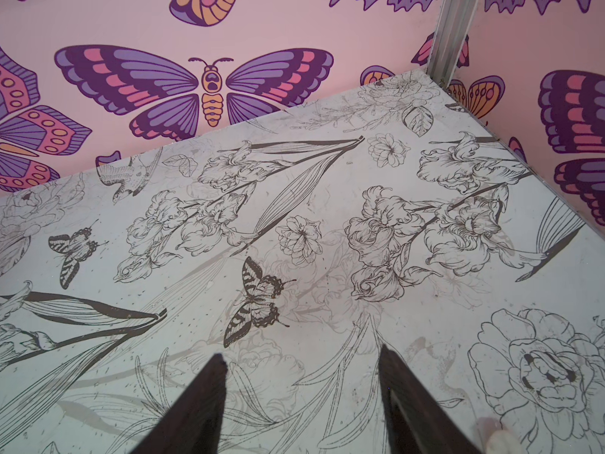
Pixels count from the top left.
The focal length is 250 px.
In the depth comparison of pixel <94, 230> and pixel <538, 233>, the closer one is pixel <538, 233>.
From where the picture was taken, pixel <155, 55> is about 14 inches away.
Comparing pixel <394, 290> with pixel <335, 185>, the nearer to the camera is pixel <394, 290>.
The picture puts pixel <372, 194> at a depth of 13 inches.
